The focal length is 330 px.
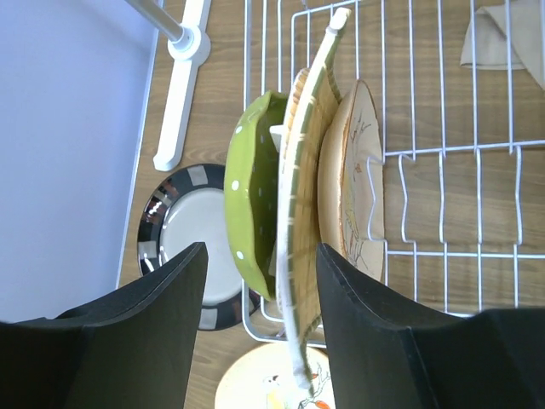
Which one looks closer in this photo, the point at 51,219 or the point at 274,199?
the point at 274,199

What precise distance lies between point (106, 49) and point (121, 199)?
0.23m

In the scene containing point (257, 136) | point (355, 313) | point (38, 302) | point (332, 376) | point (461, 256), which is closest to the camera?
point (355, 313)

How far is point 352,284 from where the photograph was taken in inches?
3.73

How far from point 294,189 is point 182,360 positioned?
0.09 metres

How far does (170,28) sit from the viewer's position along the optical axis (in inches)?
17.20

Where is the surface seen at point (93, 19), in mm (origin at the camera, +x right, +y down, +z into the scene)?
(-262, -274, 477)

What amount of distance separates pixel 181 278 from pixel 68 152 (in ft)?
1.51

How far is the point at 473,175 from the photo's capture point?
35.8 centimetres

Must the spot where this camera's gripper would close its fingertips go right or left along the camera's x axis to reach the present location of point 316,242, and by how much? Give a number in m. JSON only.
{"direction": "right", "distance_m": 0.033}

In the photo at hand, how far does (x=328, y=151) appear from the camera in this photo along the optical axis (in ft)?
0.69

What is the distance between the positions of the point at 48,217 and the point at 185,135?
220 mm

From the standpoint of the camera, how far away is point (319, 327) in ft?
1.34

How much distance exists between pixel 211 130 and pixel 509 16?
0.37 m

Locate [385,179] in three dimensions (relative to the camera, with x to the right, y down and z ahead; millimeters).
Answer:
(130, -34, 391)

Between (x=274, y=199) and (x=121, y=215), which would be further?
(x=121, y=215)

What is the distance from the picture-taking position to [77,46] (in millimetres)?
462

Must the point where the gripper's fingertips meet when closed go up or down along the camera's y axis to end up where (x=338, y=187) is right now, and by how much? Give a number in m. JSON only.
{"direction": "up", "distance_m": 0.032}

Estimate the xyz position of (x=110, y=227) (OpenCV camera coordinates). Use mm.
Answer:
(-274, 32, 552)

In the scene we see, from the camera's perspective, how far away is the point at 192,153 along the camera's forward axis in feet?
1.62

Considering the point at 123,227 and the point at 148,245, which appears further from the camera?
the point at 123,227

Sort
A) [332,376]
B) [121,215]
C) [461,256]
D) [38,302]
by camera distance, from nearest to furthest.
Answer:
[332,376] → [461,256] → [38,302] → [121,215]

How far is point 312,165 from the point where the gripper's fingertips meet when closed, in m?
0.07

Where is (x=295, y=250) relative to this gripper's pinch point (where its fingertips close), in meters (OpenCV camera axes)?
(0.017, 0.004, 0.029)

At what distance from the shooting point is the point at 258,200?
0.24 metres

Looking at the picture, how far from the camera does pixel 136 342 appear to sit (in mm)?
74

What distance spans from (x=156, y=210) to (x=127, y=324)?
43.9 centimetres
